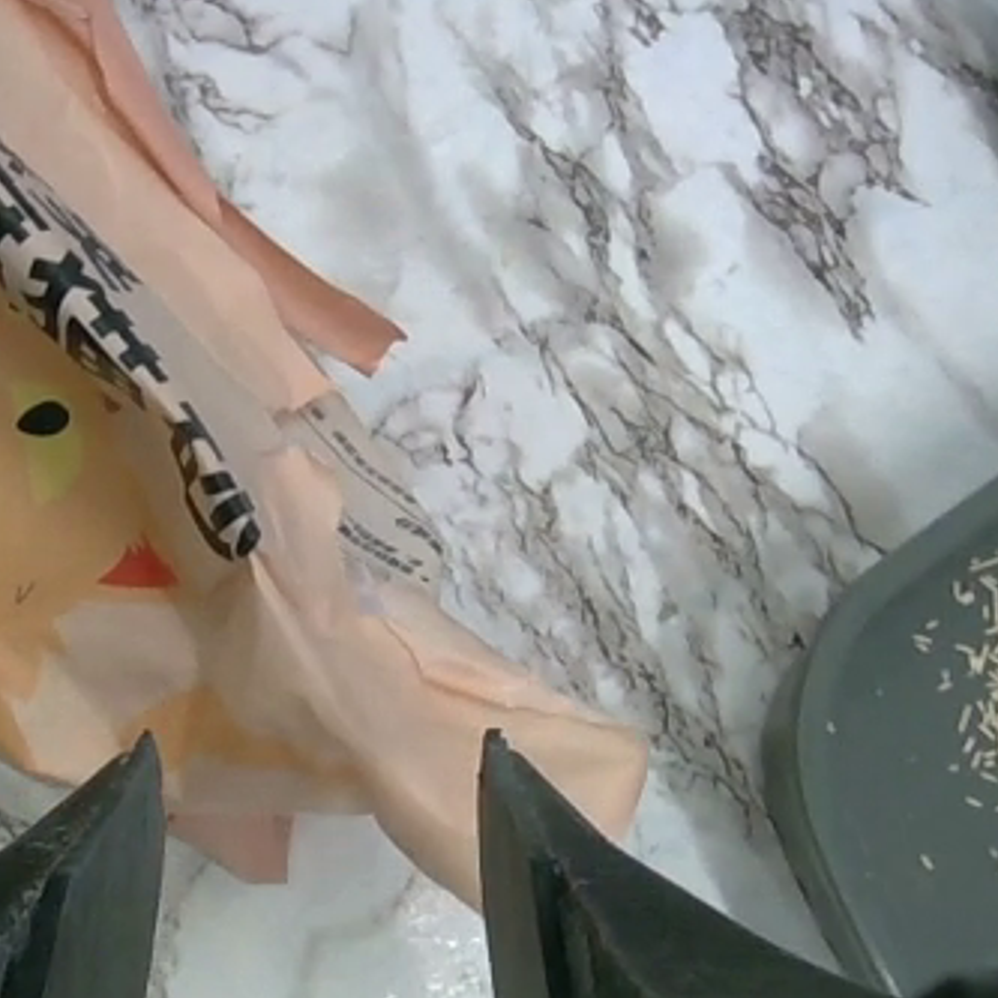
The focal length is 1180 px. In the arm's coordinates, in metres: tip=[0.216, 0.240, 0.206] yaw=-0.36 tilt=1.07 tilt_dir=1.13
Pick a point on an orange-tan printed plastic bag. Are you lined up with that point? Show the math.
Orange-tan printed plastic bag: at (130, 522)
Spot straight below the gripper: (283, 799)
Offset right in the image ≈ -0.029 m
Offset up in the image ≈ 0.055 m
Image right, in the arm's axes = (cos(yaw), sin(yaw)) = (cos(-0.36), sin(-0.36)) = (0.936, -0.352)
Image up, in the arm's axes = (-sin(yaw), cos(yaw)) = (0.352, 0.936)
Move = offset right × image right + offset up × image up = -0.029 × (0.936, -0.352) + 0.055 × (0.352, 0.936) = (-0.008, 0.062) m
New position = tip + move = (0.216, 0.240) + (-0.008, 0.062) = (0.208, 0.302) m
Distance to move = √((-0.008)² + 0.062²) = 0.063 m
Lined up (within 0.02 m)? 0.063 ≥ 0.02, so no
